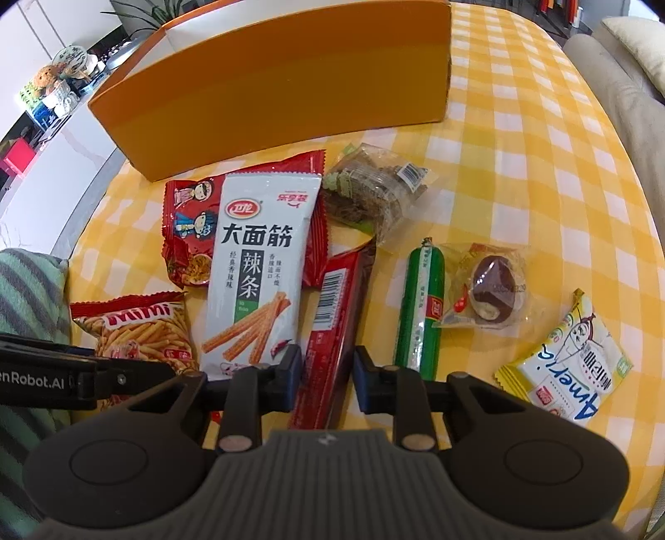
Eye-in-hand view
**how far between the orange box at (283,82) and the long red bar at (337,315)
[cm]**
17.1 centimeters.

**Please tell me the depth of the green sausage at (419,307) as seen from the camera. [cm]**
15.0 centimeters.

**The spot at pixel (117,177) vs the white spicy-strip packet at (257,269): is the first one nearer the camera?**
No.

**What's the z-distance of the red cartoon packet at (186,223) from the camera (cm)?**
19.2 centimeters.

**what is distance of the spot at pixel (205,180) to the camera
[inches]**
7.5 inches.

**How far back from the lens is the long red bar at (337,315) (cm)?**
15.3 centimeters.

